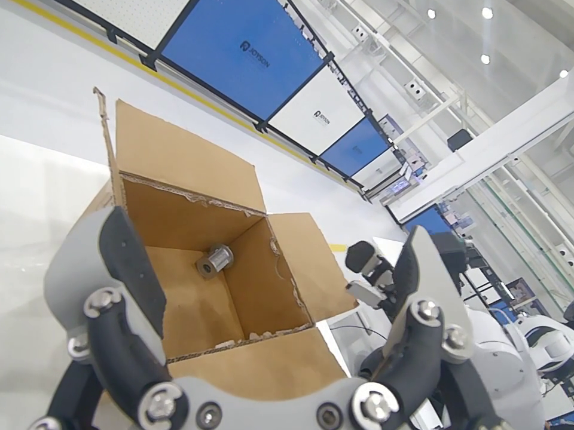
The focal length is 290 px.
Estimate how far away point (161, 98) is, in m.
2.112
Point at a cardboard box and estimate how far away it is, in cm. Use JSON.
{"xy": [189, 196], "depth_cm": 44.7}
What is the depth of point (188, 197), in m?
0.446
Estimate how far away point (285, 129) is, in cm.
356.6
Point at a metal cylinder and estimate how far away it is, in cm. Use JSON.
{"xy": [219, 258], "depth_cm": 56.8}
